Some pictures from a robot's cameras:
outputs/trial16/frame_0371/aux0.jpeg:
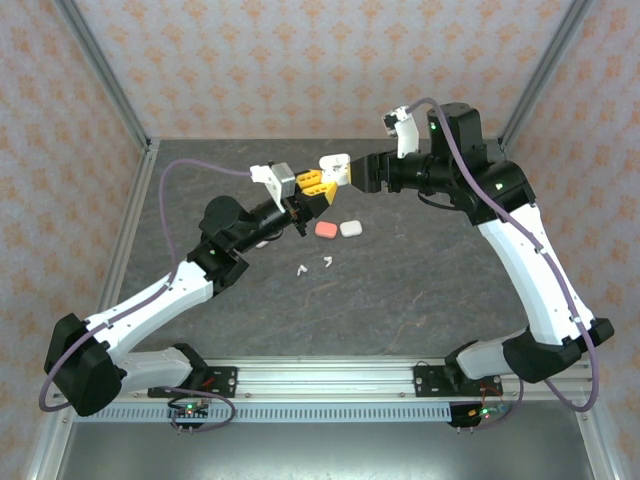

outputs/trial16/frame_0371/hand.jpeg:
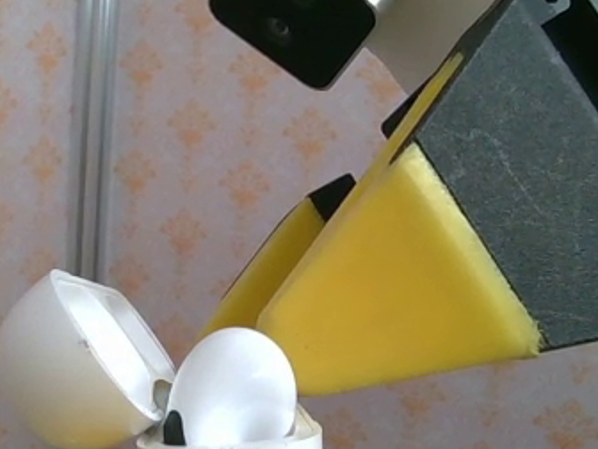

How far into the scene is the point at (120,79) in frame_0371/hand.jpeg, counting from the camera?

81.4 centimeters

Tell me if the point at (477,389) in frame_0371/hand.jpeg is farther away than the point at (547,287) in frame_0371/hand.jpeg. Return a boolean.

True

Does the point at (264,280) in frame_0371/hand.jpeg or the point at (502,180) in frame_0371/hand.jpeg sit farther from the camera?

The point at (264,280) in frame_0371/hand.jpeg

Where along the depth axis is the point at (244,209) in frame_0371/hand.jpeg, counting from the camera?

76.5 centimeters

